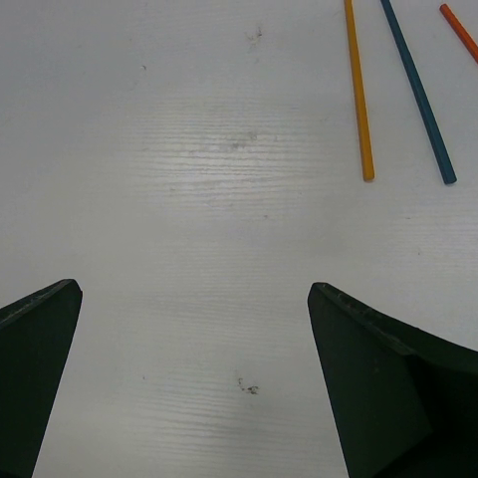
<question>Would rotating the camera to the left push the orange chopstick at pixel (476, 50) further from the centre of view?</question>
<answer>Yes</answer>
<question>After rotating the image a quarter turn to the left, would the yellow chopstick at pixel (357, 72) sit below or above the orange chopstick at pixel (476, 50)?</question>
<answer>Below</answer>
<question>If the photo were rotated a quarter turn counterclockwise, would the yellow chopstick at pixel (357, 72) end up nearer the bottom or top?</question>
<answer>Top</answer>
